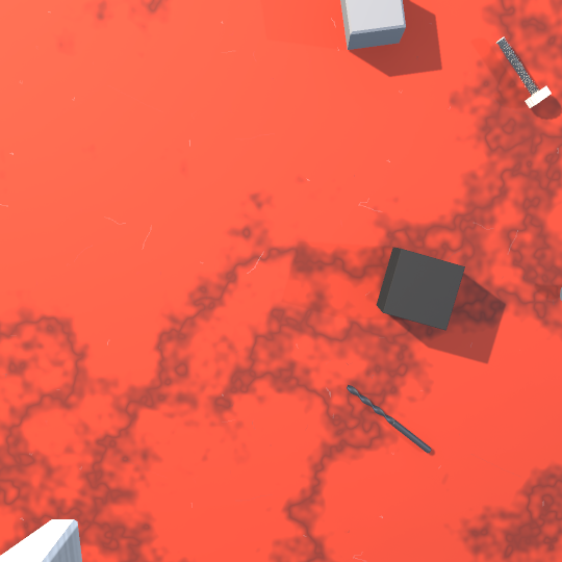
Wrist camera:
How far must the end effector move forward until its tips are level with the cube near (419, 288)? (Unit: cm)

The cube near (419, 288) is 21.6 cm ahead.

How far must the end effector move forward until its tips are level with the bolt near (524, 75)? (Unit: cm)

The bolt near (524, 75) is 26.7 cm ahead.

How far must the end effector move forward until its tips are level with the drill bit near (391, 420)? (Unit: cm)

The drill bit near (391, 420) is 23.3 cm ahead.

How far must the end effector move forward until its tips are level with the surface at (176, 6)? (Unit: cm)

The surface at (176, 6) is 27.5 cm ahead.

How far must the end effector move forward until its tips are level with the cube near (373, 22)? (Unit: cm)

The cube near (373, 22) is 24.7 cm ahead.

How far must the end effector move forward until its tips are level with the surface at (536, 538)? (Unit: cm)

The surface at (536, 538) is 22.5 cm ahead.

